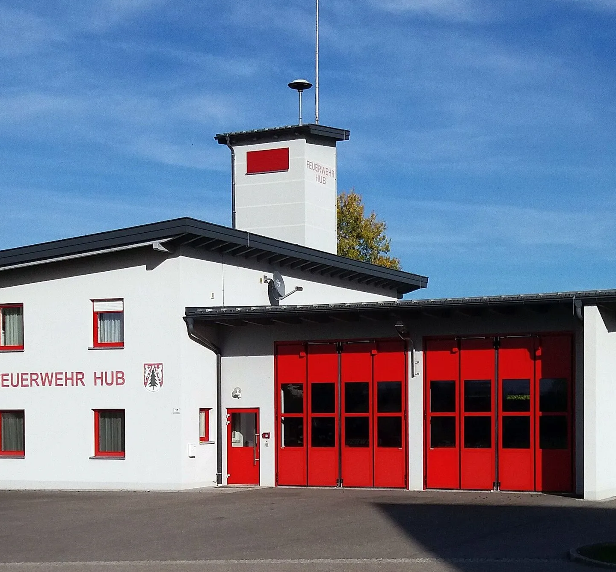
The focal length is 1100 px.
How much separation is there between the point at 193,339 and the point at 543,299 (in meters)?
8.53

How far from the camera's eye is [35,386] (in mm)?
27698

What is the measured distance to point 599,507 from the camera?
20.4m

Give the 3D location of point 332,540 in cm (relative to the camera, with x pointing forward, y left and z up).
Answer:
(1686, -38, -391)

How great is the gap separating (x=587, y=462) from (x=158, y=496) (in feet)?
30.9

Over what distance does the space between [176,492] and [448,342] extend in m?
7.15

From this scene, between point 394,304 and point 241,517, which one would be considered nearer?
point 241,517

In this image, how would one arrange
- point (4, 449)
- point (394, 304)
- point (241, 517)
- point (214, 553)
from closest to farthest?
point (214, 553), point (241, 517), point (394, 304), point (4, 449)

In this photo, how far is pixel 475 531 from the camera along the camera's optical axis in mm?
17367

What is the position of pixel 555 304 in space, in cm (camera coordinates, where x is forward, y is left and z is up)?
(2263, -512, -38)

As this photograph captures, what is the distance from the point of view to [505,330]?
2371 cm

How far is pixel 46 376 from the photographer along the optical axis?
90.2 feet

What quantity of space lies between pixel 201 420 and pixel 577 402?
9.09 m

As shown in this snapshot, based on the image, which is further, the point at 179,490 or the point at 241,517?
the point at 179,490

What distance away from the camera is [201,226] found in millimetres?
25456

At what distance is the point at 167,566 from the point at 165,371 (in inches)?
445

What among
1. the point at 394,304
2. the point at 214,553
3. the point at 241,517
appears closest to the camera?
the point at 214,553

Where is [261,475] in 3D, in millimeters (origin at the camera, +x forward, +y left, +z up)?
(26368, 1123, -4538)

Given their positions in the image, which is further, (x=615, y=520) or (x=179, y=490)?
(x=179, y=490)

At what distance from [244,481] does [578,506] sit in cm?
902

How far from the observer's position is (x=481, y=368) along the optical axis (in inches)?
942

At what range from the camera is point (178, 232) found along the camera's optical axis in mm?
25135

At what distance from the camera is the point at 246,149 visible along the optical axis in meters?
34.0
